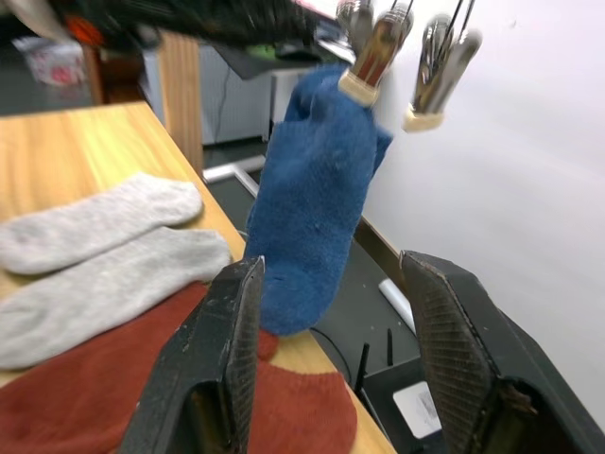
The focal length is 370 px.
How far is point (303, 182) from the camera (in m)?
0.22
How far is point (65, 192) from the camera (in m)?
0.36
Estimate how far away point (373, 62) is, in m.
0.19
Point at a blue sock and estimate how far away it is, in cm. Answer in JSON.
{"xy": [328, 146], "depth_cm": 20.9}
